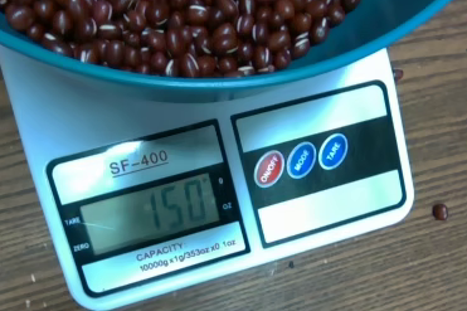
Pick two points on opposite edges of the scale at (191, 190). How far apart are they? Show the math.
Real size ≈ 15.1 cm
Opposite edges: (34, 183), (393, 82)
Apparent size = √((393 − 34)² + (183 − 82)²) = 373 px
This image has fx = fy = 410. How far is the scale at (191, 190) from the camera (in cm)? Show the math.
Depth = focal length × real size ÷ apparent size = 410 × 15.1 ÷ 373 = 16.6 cm
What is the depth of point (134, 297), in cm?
16.5
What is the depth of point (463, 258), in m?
0.20
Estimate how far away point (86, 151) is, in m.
0.15
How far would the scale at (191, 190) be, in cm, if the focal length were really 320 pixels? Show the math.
Depth = focal length × real size ÷ apparent size = 320 × 15.1 ÷ 373 = 13.0 cm
